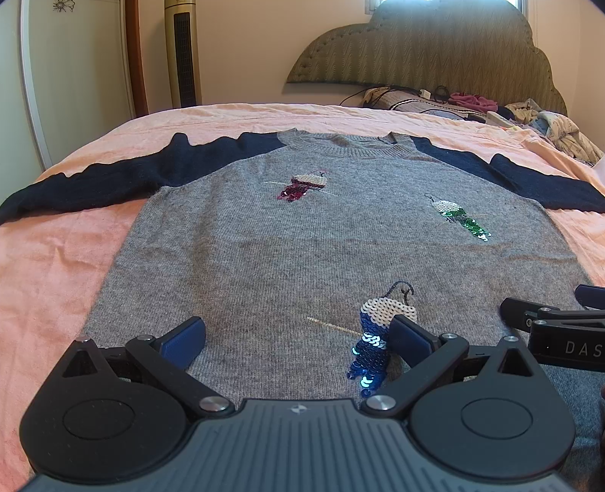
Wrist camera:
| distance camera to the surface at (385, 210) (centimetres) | 24.5 |
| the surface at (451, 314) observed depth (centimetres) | 15.7 |
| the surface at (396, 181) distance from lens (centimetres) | 29.5 |
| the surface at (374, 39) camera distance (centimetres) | 104.7 |
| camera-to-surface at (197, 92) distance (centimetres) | 99.9 |
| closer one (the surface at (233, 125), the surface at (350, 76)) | surface at (233, 125) |
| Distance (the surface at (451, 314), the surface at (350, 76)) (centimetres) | 132.2 |
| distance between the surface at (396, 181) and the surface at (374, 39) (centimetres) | 120.0 |
